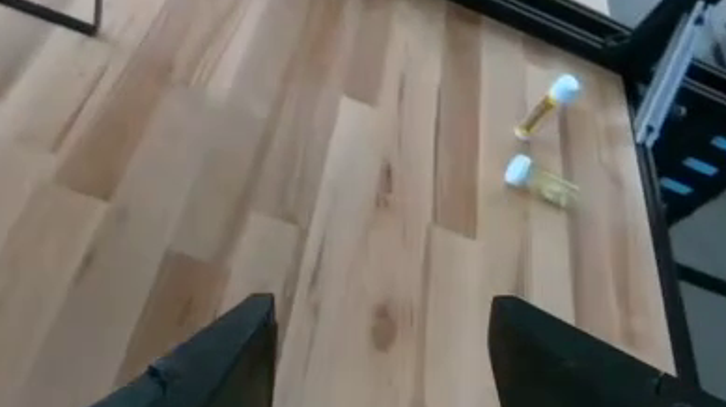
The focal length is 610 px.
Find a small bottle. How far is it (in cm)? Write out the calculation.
Location: (562, 94)
Endpoints: (517, 137), (575, 79)
Size in the image = sqrt((575 - 517)**2 + (137 - 79)**2) = 82 px
Physical size ~ 7.6 cm
Distance = focal length * physical size / size in the image = 610 * 7.6 / 82 = 56.5 cm
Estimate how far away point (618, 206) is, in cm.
56.3
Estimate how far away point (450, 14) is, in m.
0.641
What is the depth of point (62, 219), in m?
0.370
